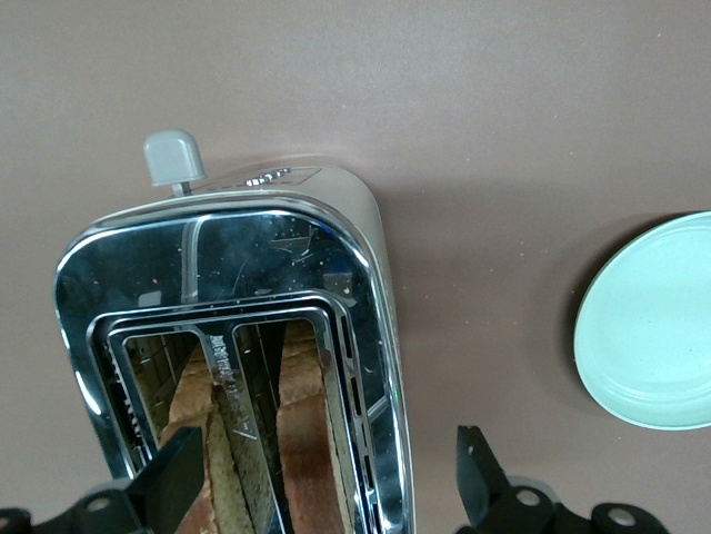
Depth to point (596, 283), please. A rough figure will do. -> ~35cm
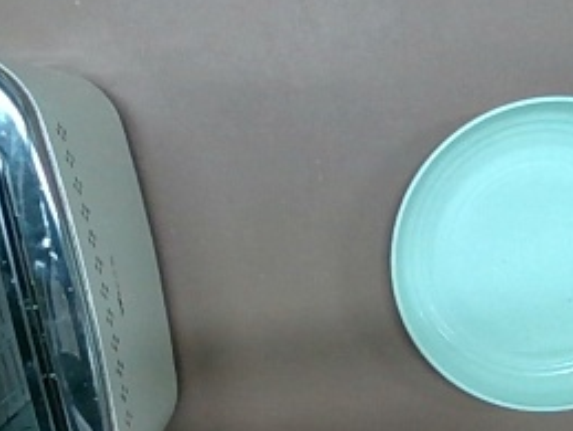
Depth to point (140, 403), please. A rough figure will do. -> ~45cm
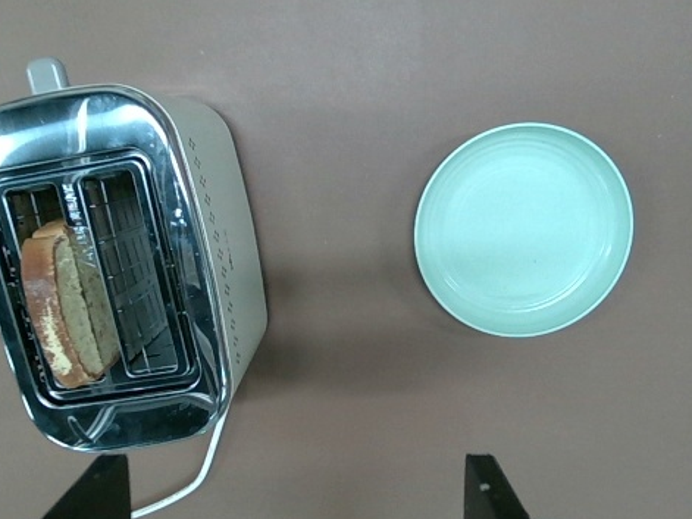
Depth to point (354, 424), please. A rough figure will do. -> ~59cm
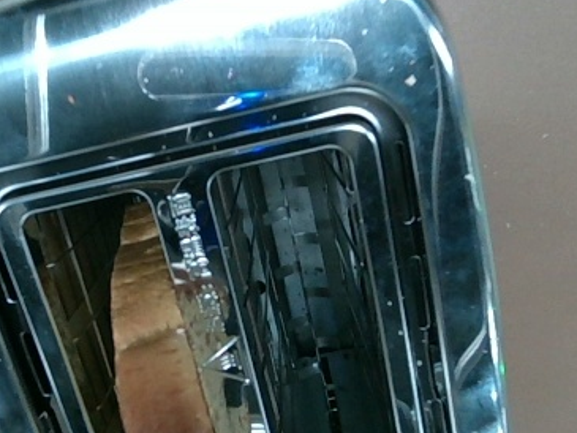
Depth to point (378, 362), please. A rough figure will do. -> ~18cm
